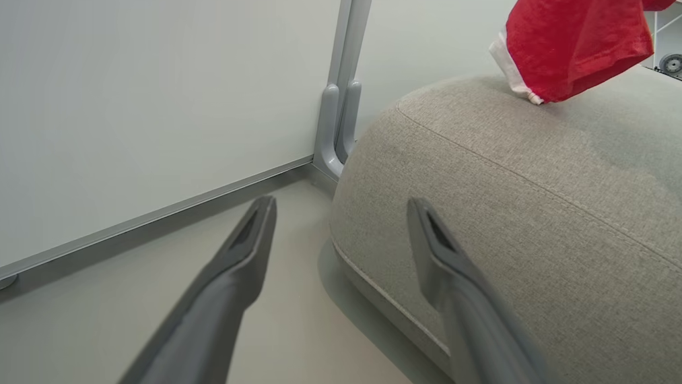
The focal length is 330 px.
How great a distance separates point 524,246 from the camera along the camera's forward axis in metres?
0.286

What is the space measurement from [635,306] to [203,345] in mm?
316

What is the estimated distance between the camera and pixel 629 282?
249 millimetres

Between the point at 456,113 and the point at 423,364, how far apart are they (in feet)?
1.150

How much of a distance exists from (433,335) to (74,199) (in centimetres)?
47.7

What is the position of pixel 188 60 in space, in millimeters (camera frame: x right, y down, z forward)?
(-198, -171, 416)

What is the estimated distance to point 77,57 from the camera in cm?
32.5

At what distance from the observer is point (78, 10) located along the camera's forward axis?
305 mm

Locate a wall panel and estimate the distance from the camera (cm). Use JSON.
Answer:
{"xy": [103, 92], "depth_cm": 36.2}

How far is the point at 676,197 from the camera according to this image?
0.272m

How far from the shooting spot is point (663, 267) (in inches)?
9.55

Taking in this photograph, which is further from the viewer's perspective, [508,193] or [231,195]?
[231,195]

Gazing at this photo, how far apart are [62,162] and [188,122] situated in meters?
0.160

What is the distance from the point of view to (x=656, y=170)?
298 mm

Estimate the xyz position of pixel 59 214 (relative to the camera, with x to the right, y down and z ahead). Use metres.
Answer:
(-0.358, 0.029, 0.396)

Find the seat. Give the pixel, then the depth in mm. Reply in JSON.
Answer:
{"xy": [540, 227], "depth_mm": 281}

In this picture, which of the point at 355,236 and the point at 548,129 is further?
the point at 355,236

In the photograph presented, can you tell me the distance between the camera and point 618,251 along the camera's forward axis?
25.5 cm

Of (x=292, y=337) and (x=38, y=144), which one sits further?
(x=292, y=337)
